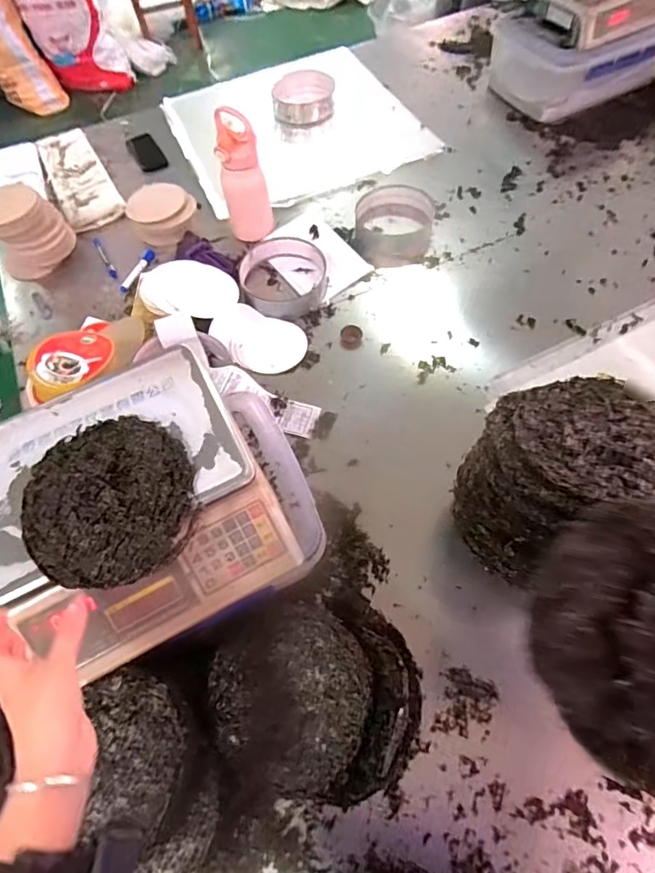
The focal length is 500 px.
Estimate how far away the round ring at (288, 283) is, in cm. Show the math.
Edge pixels: (238, 277), (328, 277)
Actual size: about 19.3 cm
Apparent size = 328 - 238 = 90 px
Distance from the camera = focal length * actual size / apparent size = 500 * 19.3 / 90 = 107.2 cm
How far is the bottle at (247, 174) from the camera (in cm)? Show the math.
Edge pixels: (225, 106), (256, 242)
Actual size: about 30.1 cm
Apparent size = sqrt((256 - 225)^2 + (242 - 106)^2) = 139 px
Distance from the camera = focal length * actual size / apparent size = 500 * 30.1 / 139 = 108.3 cm
